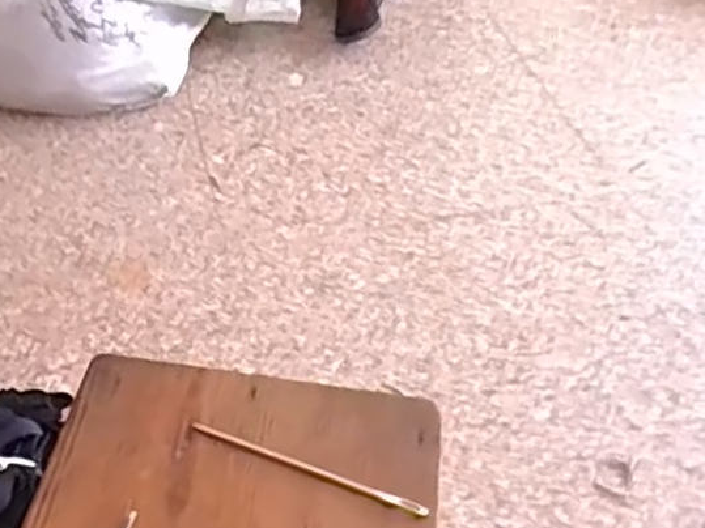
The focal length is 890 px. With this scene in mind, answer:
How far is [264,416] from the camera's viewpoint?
0.548m

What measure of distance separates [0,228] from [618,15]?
3.924 feet

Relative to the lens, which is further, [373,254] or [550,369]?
[373,254]

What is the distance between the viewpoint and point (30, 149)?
1.332m

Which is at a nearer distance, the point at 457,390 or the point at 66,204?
the point at 457,390

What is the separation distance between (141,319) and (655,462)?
641 millimetres

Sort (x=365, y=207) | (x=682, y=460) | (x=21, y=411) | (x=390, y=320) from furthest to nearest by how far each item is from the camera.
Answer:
(x=365, y=207)
(x=390, y=320)
(x=682, y=460)
(x=21, y=411)

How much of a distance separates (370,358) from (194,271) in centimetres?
27.5

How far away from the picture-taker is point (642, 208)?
1.348m

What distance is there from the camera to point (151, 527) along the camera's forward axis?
487mm

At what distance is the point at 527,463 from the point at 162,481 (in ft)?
1.997

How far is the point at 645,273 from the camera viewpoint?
125.4 centimetres

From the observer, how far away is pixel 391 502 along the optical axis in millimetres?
513

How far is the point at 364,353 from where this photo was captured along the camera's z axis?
1117 mm

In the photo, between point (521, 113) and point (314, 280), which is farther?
point (521, 113)

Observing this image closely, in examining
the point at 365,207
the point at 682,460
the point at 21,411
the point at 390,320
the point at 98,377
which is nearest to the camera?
the point at 98,377

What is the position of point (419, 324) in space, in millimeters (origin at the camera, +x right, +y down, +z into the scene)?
(85, 79, 1159)

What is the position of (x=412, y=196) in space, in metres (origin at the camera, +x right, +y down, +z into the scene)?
(0.088, -0.100, 1.331)

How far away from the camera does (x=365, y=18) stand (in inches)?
61.94

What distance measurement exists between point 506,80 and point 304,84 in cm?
34.9

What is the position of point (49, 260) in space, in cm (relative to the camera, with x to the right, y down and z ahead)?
(-41.5, -0.5, 118.4)

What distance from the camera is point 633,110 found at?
4.989ft

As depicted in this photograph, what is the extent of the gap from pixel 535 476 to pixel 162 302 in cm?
51.1
